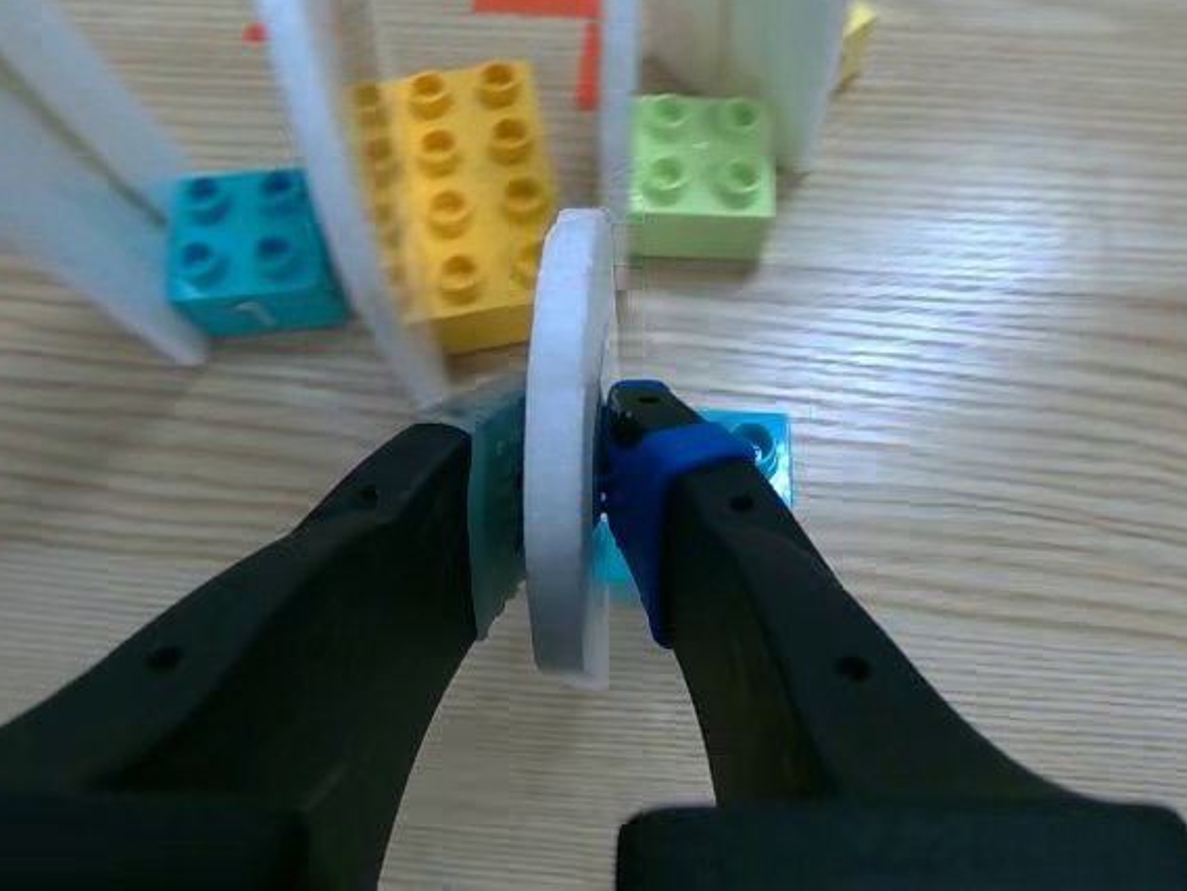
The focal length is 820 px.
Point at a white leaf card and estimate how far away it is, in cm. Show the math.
Pixel: (574, 320)
Endpoints: (564, 680), (572, 209)
Size in the image = √((572 − 564)² + (680 − 209)²) = 471 px
Actual size ≈ 6.0 cm
Depth = focal length × actual size / size in the image = 820 × 6.0 / 471 = 10.4 cm
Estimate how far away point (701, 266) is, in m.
0.199
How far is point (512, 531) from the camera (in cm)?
11.2
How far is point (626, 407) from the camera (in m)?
0.110
